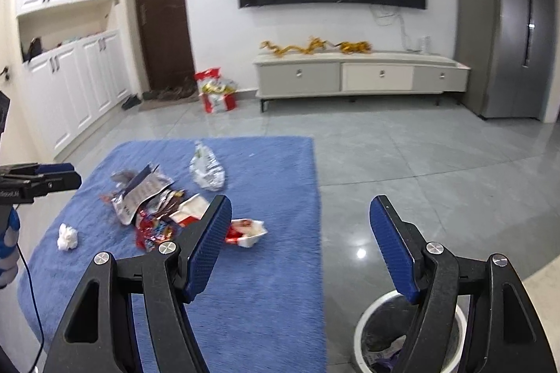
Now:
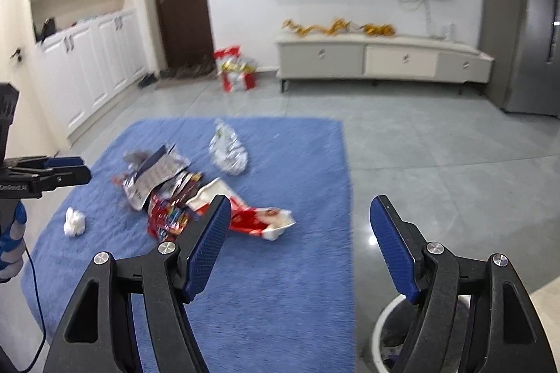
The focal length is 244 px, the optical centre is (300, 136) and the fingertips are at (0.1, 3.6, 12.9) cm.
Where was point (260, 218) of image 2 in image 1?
[236, 228]
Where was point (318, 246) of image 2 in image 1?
[290, 252]
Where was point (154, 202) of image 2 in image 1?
[142, 216]
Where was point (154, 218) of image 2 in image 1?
[142, 231]
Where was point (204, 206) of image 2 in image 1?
[187, 218]
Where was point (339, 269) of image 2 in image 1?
[309, 272]
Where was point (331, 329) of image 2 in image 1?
[303, 325]
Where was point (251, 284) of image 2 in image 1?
[230, 287]
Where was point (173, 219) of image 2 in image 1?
[158, 231]
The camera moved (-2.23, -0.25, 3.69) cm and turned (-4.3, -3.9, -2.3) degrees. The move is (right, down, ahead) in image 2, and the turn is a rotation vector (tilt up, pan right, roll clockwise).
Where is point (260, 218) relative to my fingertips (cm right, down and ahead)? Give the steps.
In image 1: (236, 228)
Lens distortion: too large to triangulate
Depth ≈ 29.5 cm
Right of the camera ≈ -5.1 cm
Down from the camera ≈ 10.5 cm
From the fingertips = (right, down, depth) - fingertips = (-5.1, 10.5, 29.5) - (0.1, 3.6, 12.9) = (-5.2, 6.9, 16.6) cm
If I closed now, would that point be between the fingertips? no
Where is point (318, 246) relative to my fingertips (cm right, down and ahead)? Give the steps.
In image 1: (290, 252)
Lens distortion: too large to triangulate
Depth ≈ 28.9 cm
Right of the camera ≈ 2.3 cm
Down from the camera ≈ 14.1 cm
From the fingertips = (right, down, depth) - fingertips = (2.3, 14.1, 28.9) - (0.1, 3.6, 12.9) = (2.2, 10.5, 16.0) cm
If I closed now, would that point be between the fingertips? no
